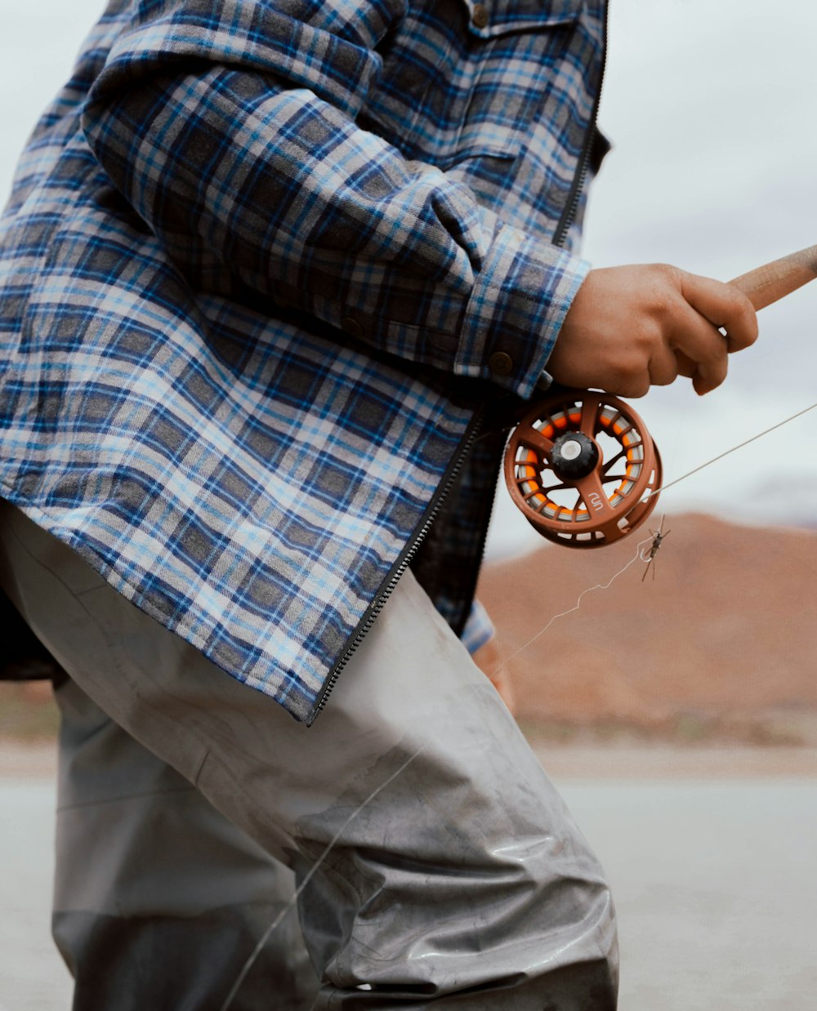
The range from the camera to point (2, 470) is 92.5 cm.
The orange fly reel seen at (583, 468) is at a depth of 92.9 cm.
From the viewpoint of this photo, point (82, 417) is 91.8 cm away.
Along the camera's viewing axis, point (244, 287) is 97.5 cm out.
The camera sees point (191, 208) at a depth of 92.7 cm.
A straight line from the orange fly reel seen at (583, 468) to point (82, 417) would be 28.6 cm long.
